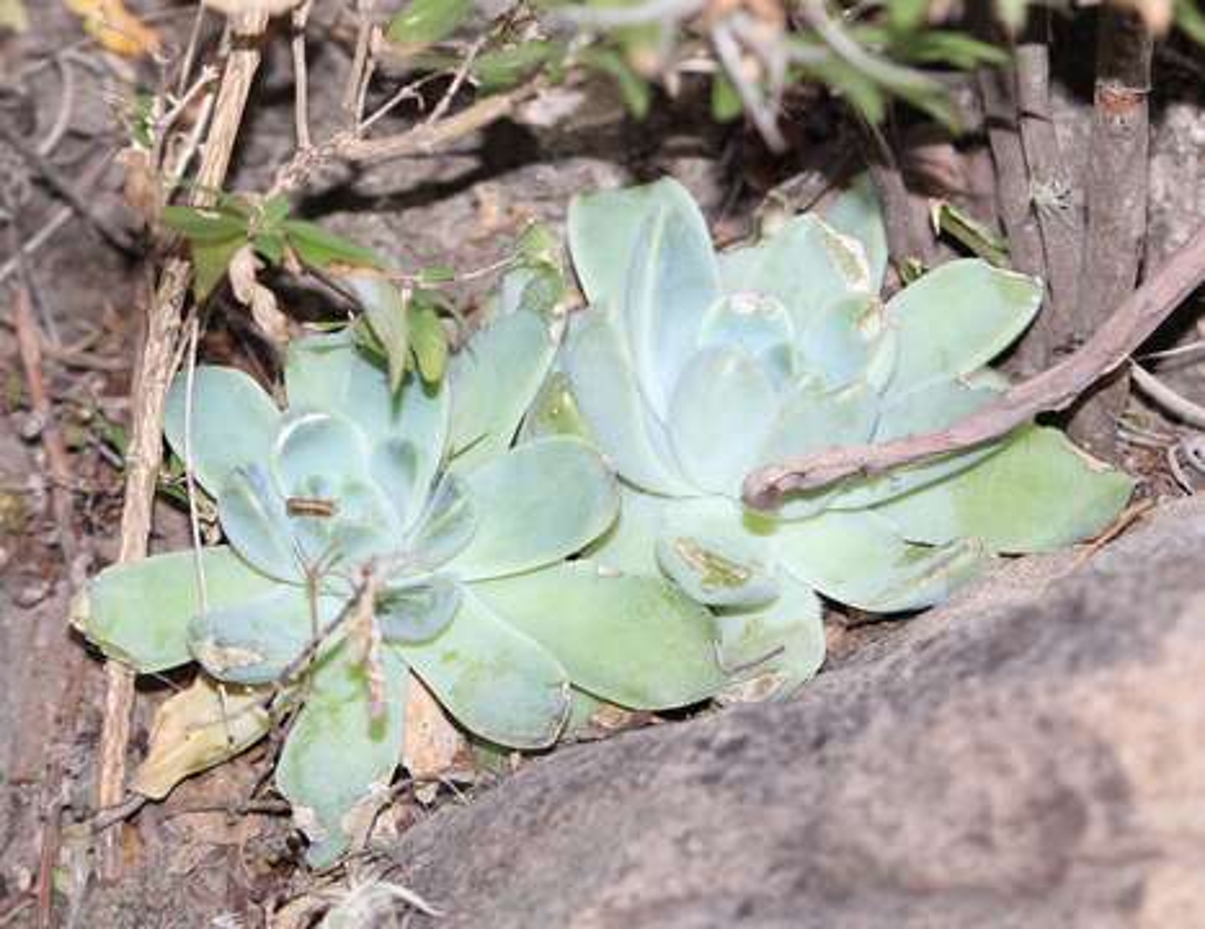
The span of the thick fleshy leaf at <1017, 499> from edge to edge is 3.1 cm.
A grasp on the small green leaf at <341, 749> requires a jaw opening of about 2.9 cm.
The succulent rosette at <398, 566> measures 15.8 cm across.
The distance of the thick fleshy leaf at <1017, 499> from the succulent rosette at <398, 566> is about 16.5 cm.
